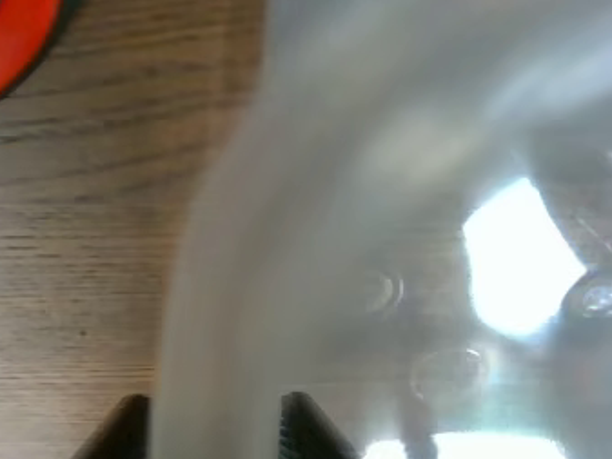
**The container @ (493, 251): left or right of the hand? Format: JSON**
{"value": "right"}

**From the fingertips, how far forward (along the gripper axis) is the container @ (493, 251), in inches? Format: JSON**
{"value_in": 2.2}

